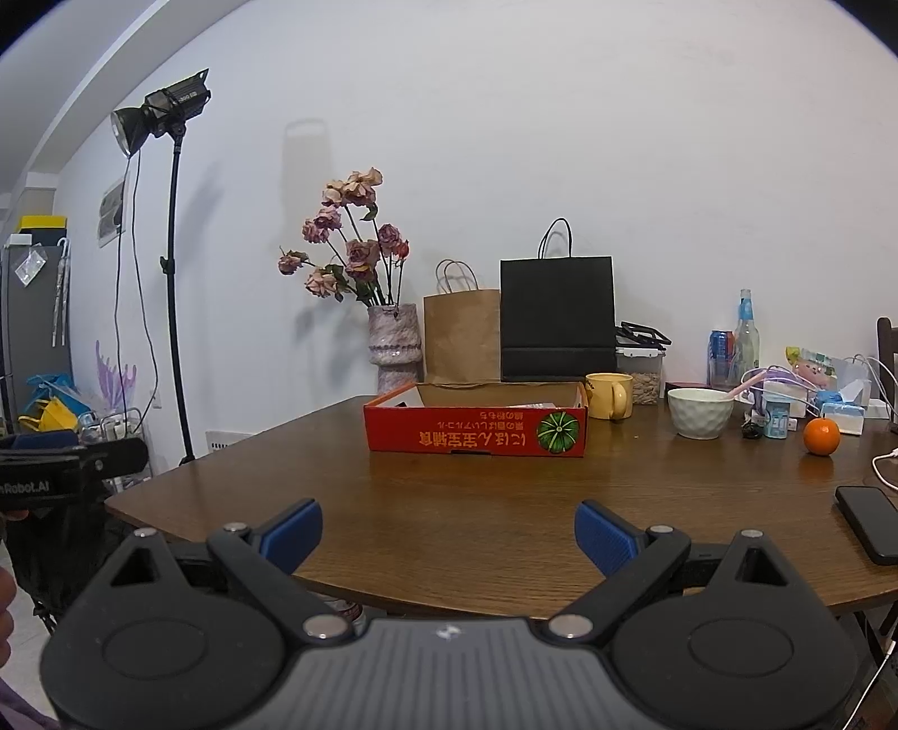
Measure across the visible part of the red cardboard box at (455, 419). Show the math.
Physical size ≈ 32.7 cm
Opposite edges: (364, 419), (586, 419)
Size in the image = 586 − 364 = 222 px
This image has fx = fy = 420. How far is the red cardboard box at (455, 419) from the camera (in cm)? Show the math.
Distance = focal length × physical size / size in the image = 420 × 32.7 / 222 = 61.9 cm
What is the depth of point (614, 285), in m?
0.924
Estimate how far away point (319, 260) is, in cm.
115.7
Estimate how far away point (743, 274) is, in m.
0.803
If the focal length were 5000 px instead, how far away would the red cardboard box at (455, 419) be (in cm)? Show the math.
Distance = focal length × physical size / size in the image = 5000 × 32.7 / 222 = 736.5 cm
